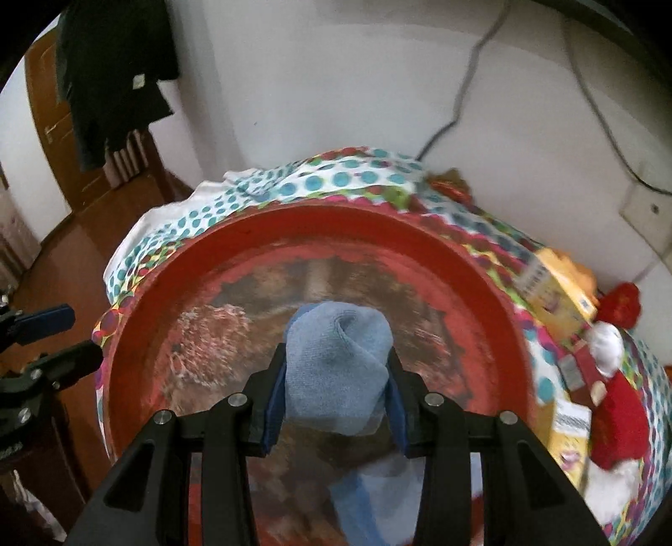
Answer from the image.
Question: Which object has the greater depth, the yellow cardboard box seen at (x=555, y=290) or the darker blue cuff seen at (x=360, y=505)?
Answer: The yellow cardboard box.

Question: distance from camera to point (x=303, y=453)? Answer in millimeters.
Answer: About 144 mm.

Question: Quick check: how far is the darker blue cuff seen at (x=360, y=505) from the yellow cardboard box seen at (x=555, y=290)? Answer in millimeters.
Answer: About 235 mm.

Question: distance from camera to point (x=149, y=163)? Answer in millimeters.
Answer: About 700 mm.

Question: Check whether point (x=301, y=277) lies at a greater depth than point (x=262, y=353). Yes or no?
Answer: Yes.

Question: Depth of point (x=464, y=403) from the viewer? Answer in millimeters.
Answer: About 162 mm.

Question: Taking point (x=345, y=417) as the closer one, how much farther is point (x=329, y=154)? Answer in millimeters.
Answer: About 251 mm.

